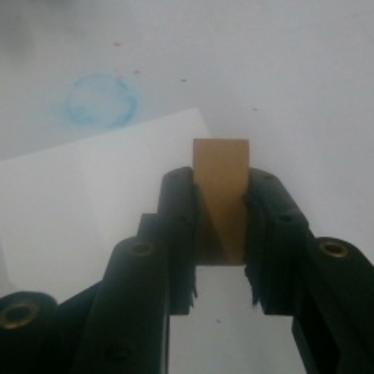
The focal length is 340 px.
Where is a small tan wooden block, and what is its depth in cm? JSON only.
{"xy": [219, 187], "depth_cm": 9.4}
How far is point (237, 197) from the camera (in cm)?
9.4
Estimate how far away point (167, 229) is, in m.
0.076
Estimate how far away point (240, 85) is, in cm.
26.1
